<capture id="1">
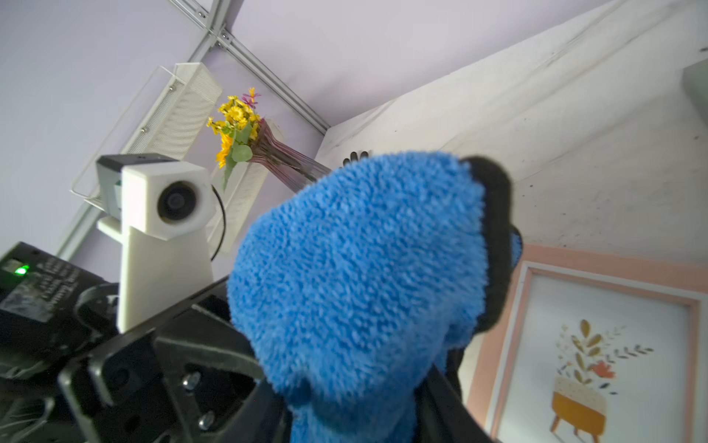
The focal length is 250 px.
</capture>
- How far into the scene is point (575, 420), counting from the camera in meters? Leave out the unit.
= 0.194
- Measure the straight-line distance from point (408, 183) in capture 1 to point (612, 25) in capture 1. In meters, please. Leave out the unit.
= 0.449
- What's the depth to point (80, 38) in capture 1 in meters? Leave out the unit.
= 0.520
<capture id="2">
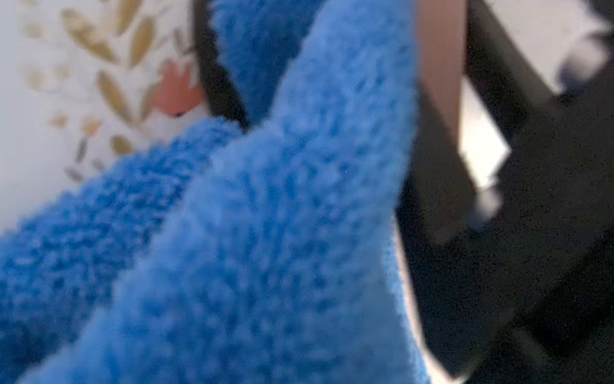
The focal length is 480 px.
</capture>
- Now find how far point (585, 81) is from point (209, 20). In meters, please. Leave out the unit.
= 0.067
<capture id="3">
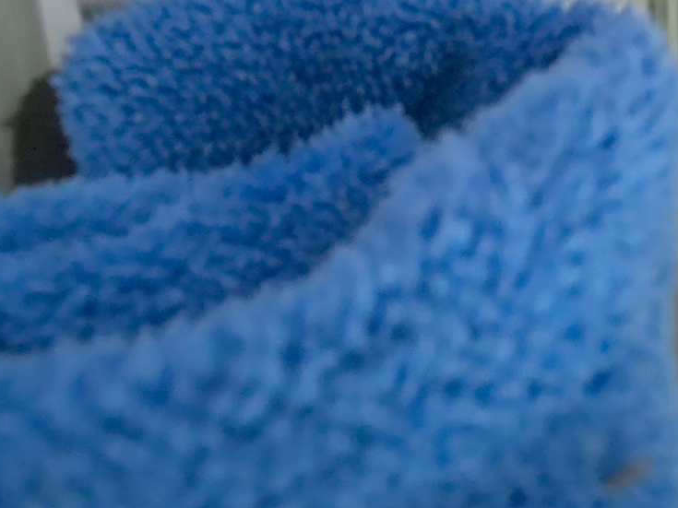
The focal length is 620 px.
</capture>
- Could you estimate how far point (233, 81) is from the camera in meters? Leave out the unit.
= 0.076
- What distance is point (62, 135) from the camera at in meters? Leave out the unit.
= 0.081
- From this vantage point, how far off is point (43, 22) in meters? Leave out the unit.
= 0.086
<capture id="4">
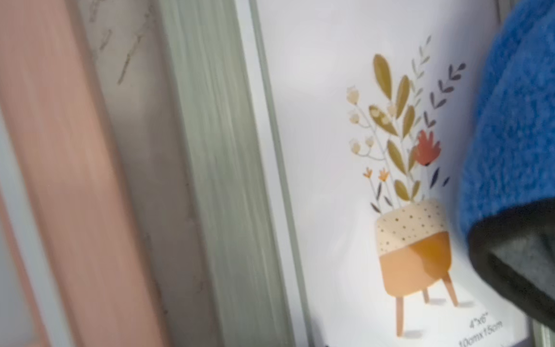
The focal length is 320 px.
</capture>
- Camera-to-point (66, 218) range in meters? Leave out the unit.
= 0.072
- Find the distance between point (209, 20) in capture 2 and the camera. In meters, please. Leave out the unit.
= 0.099
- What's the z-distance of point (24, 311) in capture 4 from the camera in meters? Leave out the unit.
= 0.071
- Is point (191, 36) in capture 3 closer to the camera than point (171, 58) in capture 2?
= yes
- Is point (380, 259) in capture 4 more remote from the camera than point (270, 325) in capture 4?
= yes
